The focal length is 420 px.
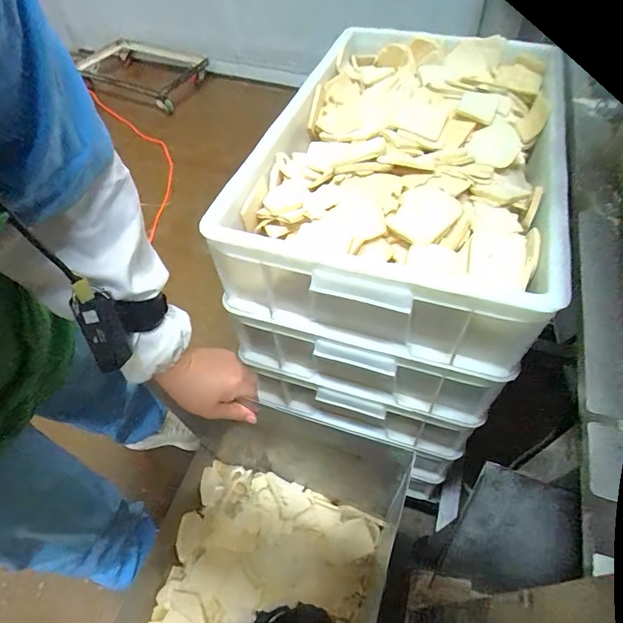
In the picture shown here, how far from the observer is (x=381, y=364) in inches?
22.22

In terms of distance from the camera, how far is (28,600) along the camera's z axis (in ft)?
3.355

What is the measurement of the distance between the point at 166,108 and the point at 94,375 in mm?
1806

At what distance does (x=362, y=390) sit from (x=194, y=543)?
39.6 cm

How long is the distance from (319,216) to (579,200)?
11.68 inches

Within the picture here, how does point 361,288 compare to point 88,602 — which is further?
point 88,602

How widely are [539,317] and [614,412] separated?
0.116 meters

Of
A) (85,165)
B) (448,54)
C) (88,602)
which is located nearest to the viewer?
(85,165)

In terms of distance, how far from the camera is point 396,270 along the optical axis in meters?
0.448

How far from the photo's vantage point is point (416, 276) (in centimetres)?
43.6

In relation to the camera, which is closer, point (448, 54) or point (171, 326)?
point (171, 326)

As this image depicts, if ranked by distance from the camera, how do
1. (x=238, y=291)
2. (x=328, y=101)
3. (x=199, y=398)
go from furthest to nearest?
(x=328, y=101), (x=238, y=291), (x=199, y=398)

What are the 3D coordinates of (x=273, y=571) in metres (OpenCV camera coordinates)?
(-0.064, 0.436, 0.714)

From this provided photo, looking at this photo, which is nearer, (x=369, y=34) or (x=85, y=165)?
(x=85, y=165)

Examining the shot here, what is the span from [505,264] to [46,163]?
17.44 inches

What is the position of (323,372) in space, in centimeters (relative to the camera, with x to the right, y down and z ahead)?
(1.9, 9.6, 67.1)

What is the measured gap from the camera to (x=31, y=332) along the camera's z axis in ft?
1.361

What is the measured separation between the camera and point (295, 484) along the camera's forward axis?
2.372ft

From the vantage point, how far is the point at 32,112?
0.820 ft

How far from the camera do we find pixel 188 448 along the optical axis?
3.879 feet

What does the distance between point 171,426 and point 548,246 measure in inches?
38.60

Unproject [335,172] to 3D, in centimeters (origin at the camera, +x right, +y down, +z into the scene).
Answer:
(3.1, -18.1, 55.4)

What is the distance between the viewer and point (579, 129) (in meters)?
0.561
